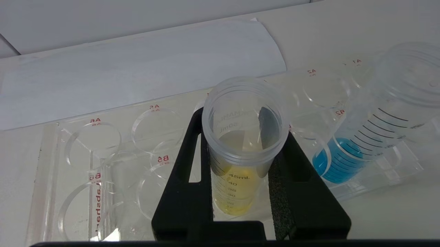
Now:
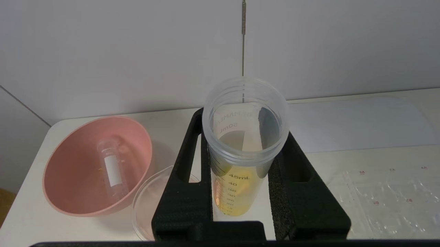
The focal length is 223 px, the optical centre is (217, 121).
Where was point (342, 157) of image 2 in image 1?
[147, 109]
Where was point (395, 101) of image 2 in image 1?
[239, 24]
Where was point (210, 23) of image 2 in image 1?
out of view
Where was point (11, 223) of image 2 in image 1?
out of view
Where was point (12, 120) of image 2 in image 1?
out of view
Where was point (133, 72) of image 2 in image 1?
out of view
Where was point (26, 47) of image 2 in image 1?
out of view
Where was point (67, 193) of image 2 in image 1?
out of view
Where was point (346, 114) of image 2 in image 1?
[168, 48]
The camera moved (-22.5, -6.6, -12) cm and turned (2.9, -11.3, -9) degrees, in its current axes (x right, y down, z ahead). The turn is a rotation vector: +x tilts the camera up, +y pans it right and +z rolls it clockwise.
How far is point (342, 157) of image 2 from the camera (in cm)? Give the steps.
Match in image 1: (147, 109)
Lens distortion: small
Corrected for the turn = (147, 109) rotated by (-2.9, 11.3, 9) degrees = (195, 114)
Parallax in x = 195 - 342 = -147 px
Pixels from centre = 195 - 217 = -22 px
Depth = (focal length * move right - pixels from centre * move ahead) / parallax = (223 * (-22.5) - (-22) * (-12)) / (-147) = (-5017.5 - 264) / (-147) = -5281.5 / (-147) = 35.9 cm
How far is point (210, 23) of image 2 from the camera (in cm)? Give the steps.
Match in image 1: out of view, so can't triangulate
Depth: about 29.9 cm
